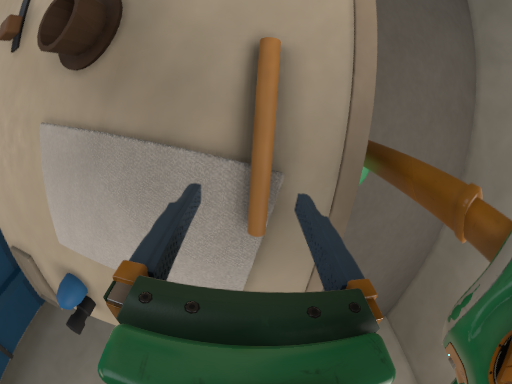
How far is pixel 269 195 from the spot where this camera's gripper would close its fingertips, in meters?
0.118

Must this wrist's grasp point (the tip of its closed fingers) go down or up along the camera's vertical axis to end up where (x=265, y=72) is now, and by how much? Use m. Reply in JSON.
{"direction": "up", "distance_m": 0.142}

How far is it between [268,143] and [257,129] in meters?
0.021

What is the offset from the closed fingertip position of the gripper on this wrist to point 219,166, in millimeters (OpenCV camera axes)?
(-43, -39, 95)

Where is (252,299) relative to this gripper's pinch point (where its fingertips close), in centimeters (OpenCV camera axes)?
(0.5, 2.9, -11.2)

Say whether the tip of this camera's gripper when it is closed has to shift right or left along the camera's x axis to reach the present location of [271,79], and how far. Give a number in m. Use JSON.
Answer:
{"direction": "right", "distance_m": 0.024}

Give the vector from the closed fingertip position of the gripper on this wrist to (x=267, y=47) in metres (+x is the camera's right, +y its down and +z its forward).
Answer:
(0.019, -0.173, 0.023)

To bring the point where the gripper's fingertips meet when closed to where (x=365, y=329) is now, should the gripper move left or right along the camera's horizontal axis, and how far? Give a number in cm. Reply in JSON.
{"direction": "right", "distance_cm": 4.0}

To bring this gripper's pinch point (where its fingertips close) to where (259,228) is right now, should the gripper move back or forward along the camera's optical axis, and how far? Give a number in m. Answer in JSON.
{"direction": "forward", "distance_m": 0.102}

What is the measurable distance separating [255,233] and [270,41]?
24.9 centimetres

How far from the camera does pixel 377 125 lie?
980 millimetres

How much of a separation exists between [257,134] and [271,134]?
17 mm

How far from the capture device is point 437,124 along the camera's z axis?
0.961 metres

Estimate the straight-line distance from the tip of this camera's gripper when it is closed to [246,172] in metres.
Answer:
0.105

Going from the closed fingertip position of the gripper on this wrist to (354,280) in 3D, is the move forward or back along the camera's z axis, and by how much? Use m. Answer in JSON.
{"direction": "back", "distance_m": 0.092}

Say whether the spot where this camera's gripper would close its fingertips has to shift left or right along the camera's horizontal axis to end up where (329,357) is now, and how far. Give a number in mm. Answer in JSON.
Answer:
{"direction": "right", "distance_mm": 25}

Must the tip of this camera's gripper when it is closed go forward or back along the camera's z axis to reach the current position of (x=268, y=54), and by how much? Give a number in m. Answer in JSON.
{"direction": "forward", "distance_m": 0.026}

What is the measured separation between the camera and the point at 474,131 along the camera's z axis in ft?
3.052

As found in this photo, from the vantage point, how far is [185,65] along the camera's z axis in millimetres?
216

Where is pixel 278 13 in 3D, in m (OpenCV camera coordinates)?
(0.030, -0.237, 0.190)
